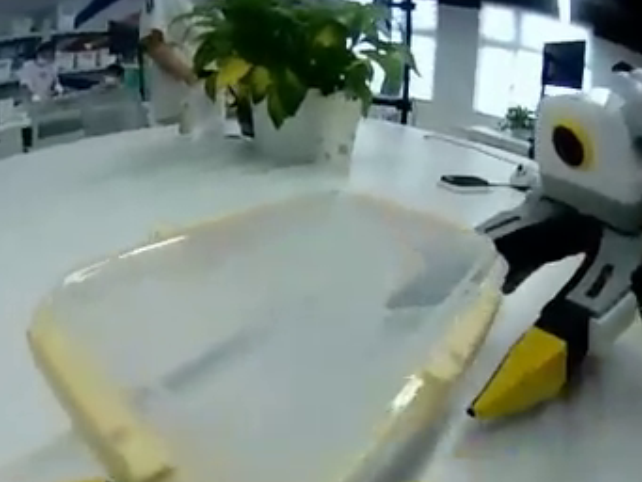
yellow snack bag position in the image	Not found
